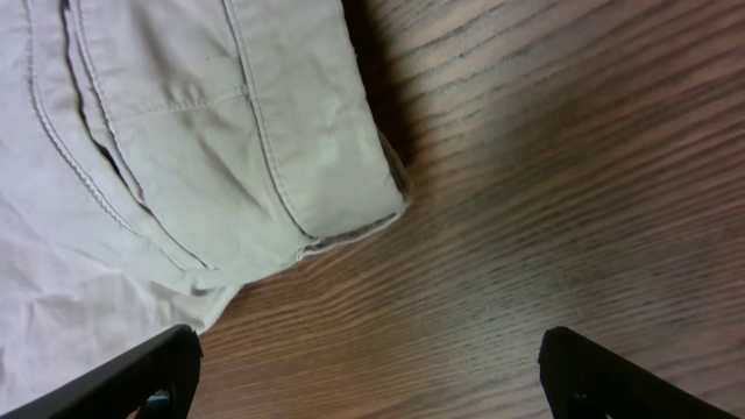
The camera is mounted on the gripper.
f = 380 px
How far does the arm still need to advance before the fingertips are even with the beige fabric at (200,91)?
107 millimetres
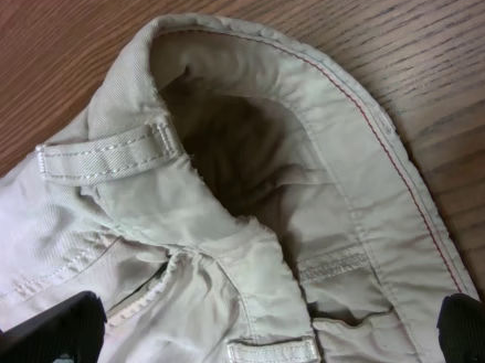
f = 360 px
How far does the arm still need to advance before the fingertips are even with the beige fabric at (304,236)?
77 millimetres
